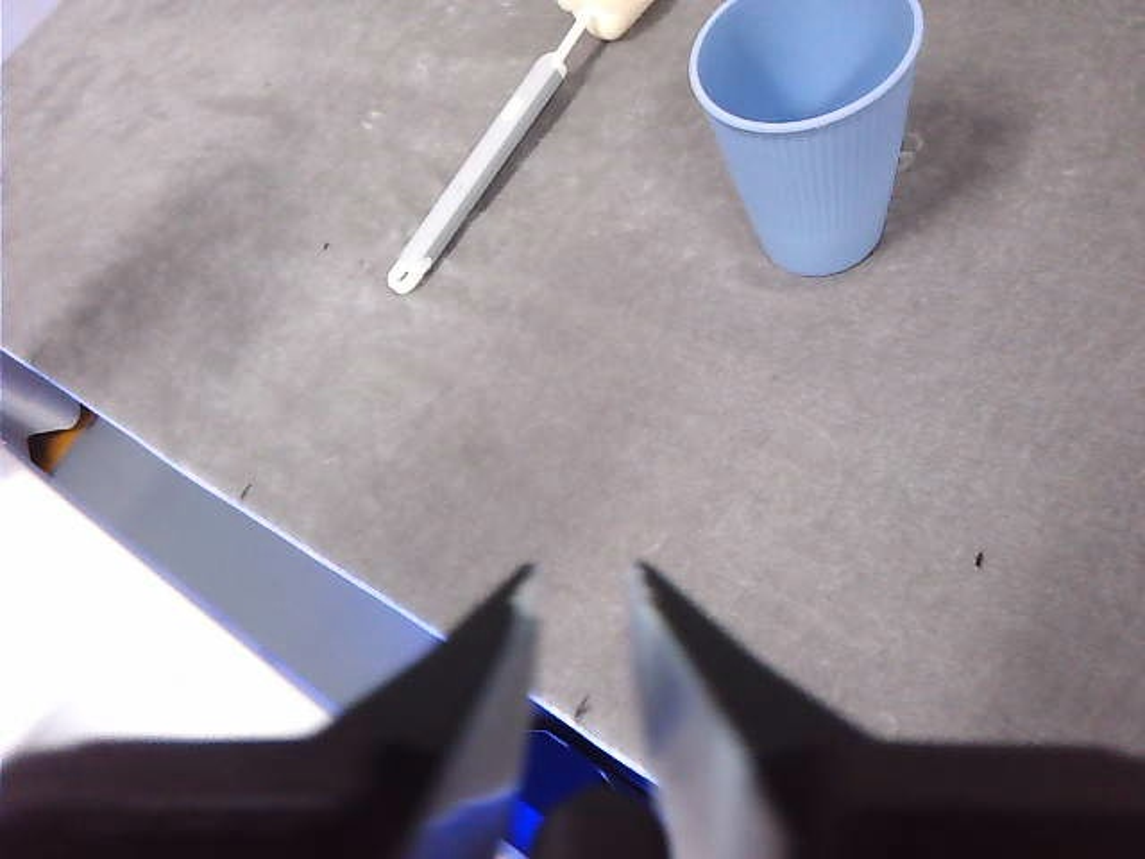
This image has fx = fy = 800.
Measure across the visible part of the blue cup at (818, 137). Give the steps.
Actual span ≈ 7.0 cm
Endpoints: (716, 137), (902, 137)
Apparent span = 902 - 716 = 186 px
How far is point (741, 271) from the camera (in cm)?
38.8
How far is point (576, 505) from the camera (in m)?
0.362
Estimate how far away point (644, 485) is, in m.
0.356
